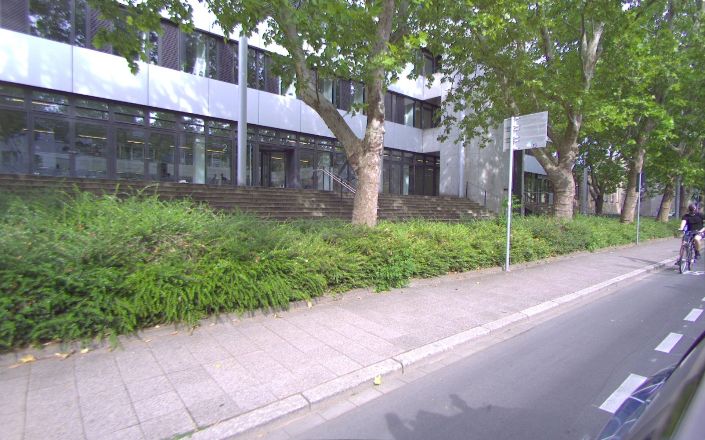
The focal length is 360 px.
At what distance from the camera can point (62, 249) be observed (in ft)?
11.4

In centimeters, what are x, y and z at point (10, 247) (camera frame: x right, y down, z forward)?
(-296, 27, 319)

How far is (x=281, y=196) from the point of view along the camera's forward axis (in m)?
13.9

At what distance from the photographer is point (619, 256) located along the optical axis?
1154cm

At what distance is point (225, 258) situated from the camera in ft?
14.7

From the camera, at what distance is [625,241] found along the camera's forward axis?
15536 millimetres

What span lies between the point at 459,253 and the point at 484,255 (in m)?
1.18

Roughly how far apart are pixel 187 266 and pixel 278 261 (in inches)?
44.5

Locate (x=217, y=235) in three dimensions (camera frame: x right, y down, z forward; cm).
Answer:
(-169, 25, 474)

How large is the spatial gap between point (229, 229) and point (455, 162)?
22.0m

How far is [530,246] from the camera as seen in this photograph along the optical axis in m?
9.54

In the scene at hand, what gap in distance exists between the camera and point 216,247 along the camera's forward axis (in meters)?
4.50

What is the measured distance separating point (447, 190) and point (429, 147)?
350cm

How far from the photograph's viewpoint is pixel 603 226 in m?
15.5

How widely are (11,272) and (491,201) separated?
2415cm

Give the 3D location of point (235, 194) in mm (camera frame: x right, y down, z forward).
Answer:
(-3960, -736, 12850)

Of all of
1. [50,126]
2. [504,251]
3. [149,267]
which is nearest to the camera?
[149,267]

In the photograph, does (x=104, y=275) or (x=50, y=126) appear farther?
(x=50, y=126)

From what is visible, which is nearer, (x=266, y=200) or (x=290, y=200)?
(x=266, y=200)

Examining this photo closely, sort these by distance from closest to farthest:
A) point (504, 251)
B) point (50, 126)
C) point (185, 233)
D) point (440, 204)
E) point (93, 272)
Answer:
point (93, 272) < point (185, 233) < point (504, 251) < point (440, 204) < point (50, 126)

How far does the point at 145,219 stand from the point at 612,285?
28.6ft

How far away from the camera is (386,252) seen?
623cm
